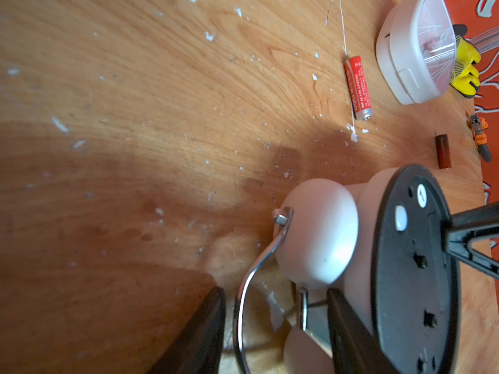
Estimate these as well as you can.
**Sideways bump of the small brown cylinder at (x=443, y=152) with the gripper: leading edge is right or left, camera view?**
Right

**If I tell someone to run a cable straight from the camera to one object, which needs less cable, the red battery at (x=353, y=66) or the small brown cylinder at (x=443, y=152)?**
The red battery

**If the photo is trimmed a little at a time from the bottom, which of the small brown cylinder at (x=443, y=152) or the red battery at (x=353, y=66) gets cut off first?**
The small brown cylinder

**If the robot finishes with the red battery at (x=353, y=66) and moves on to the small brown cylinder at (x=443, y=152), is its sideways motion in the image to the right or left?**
Right

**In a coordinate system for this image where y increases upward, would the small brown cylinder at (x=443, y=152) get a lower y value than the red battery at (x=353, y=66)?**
Yes

